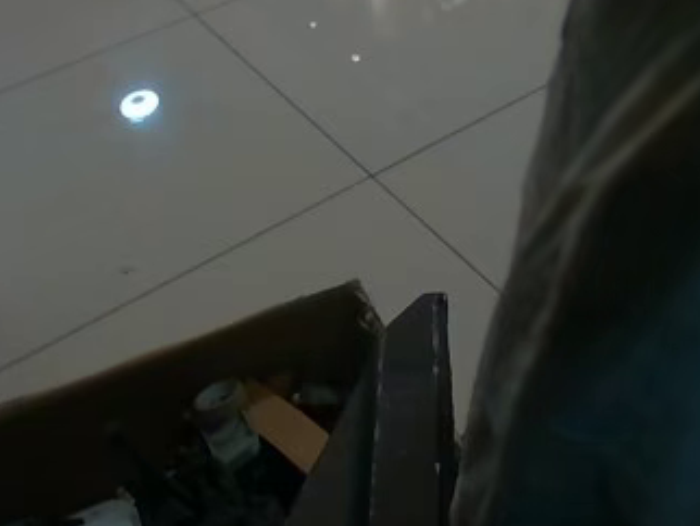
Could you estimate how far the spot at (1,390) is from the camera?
40.6 inches
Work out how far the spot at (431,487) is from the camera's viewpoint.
3.0 inches
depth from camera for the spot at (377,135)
48.5 inches
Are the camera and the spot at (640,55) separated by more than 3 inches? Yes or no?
no
